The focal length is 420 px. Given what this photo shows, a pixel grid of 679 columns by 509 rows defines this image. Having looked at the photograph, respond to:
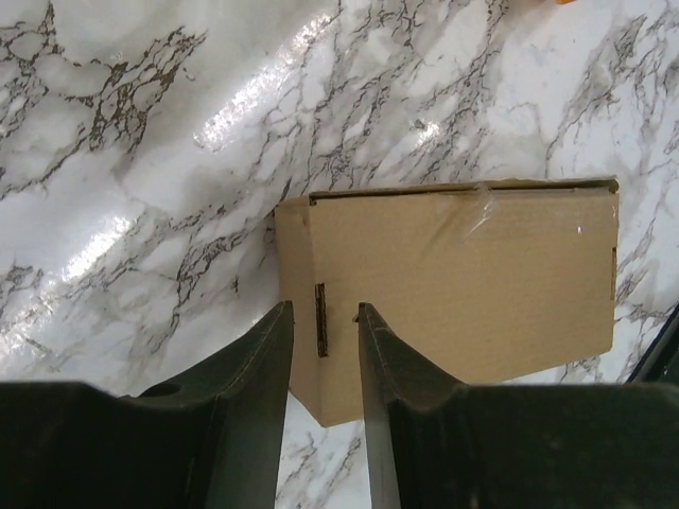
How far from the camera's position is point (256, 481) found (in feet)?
0.288

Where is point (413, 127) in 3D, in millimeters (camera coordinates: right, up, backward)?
(39, 73, -230)

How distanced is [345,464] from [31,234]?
0.639 ft

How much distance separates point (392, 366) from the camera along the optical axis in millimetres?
88

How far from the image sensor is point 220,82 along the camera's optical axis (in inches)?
7.43

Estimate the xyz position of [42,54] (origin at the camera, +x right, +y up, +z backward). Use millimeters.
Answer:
(-118, 81, -162)

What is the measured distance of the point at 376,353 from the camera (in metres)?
0.096

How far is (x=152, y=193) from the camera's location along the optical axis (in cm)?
18.3

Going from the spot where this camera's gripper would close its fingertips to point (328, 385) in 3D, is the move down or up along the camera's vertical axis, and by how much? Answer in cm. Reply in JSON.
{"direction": "down", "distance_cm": 3.2}

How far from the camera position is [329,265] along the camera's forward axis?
0.538 feet

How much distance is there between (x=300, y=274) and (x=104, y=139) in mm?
100

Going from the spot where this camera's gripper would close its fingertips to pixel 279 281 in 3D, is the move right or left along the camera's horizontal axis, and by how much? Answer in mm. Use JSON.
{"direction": "left", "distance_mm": 25}

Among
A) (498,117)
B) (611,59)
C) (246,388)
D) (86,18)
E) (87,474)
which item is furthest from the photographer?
(611,59)

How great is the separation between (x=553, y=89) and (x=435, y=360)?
19.9 cm

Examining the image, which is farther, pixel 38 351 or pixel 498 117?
pixel 498 117

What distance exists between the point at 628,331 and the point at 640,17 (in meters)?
0.232

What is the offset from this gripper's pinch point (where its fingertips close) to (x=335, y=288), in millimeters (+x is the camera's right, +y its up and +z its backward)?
(4, 7, -17)

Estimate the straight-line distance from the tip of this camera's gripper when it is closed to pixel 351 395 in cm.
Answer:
4.6

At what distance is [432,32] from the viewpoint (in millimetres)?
228

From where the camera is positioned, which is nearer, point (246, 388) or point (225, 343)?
point (246, 388)

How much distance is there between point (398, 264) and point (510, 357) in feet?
0.273

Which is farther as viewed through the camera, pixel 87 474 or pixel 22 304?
pixel 22 304

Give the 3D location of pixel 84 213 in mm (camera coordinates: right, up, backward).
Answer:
(-109, 19, -174)

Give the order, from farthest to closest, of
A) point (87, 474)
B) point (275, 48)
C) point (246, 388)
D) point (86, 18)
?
point (275, 48) → point (86, 18) → point (246, 388) → point (87, 474)

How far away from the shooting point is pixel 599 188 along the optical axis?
0.724 ft

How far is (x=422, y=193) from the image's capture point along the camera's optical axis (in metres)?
0.180

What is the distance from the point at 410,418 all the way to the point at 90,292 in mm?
178
